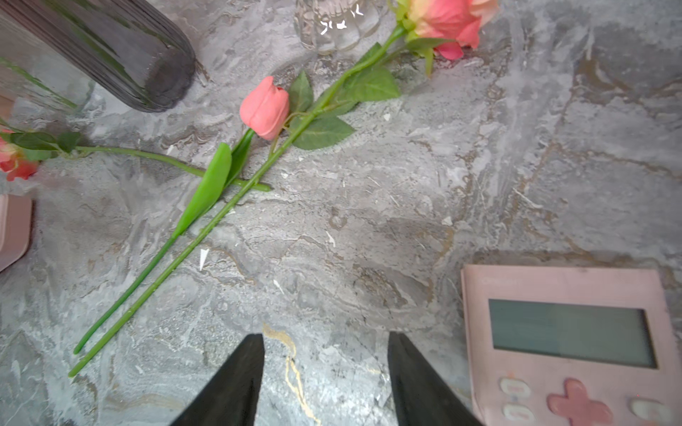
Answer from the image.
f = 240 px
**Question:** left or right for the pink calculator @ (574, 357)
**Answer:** right

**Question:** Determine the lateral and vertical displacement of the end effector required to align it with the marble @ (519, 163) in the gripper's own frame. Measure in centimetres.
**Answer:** 12.2 cm to the right / 4.5 cm up

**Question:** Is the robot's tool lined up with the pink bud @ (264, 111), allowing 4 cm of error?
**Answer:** no

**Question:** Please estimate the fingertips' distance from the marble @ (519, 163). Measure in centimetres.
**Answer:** 15.7 cm

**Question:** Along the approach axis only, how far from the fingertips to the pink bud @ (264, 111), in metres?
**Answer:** 0.145 m

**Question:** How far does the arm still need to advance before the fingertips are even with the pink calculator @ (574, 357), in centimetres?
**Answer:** 1.1 cm

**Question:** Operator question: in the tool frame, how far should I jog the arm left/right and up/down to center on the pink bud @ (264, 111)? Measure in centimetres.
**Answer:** 5.4 cm to the left / 6.8 cm up

